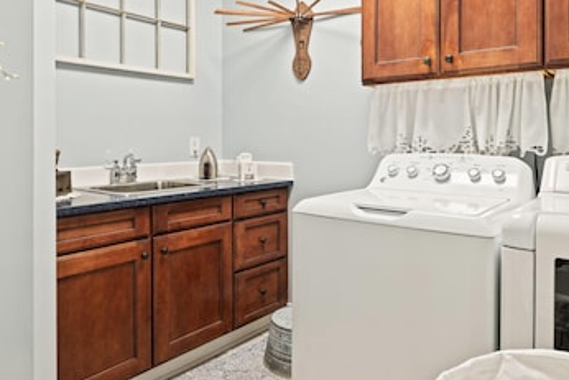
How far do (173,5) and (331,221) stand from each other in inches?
83.3

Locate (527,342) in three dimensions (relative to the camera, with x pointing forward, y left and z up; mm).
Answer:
(1191, -607, -375)

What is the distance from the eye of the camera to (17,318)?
1314 millimetres

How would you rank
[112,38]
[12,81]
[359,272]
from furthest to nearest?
1. [112,38]
2. [359,272]
3. [12,81]

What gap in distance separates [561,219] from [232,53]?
99.0 inches

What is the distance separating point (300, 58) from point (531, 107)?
4.61 feet

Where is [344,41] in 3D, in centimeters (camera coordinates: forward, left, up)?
(261, -36, 90)

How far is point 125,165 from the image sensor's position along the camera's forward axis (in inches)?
105

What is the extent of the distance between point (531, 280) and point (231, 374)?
63.9 inches

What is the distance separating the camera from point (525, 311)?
3.88 feet

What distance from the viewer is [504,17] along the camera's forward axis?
1.65 m

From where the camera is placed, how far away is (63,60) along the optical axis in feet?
7.64

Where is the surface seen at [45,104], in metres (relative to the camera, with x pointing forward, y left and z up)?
(1.34, 0.74, 0.27)

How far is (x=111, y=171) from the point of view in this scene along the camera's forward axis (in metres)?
2.62

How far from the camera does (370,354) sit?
4.79 feet

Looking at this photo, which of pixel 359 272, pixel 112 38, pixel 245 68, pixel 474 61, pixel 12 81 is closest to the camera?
pixel 12 81

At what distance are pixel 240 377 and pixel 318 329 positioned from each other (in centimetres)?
91

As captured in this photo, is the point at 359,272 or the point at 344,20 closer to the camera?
the point at 359,272

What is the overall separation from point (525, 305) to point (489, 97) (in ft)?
3.58

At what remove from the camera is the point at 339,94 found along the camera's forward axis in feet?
8.71

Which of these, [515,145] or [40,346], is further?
[515,145]

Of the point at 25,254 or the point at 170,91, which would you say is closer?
the point at 25,254

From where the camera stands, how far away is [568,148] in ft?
5.93
